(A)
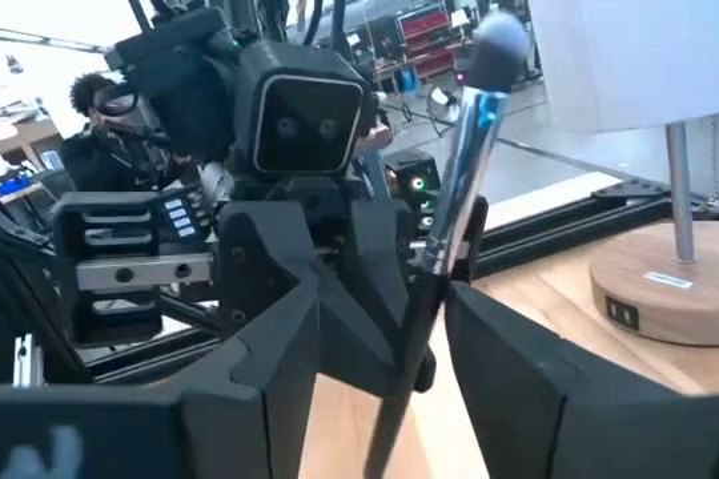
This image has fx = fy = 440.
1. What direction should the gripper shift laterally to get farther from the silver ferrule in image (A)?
left
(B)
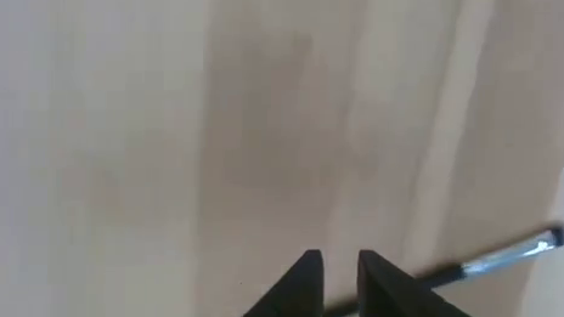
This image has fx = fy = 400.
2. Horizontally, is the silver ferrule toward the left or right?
right
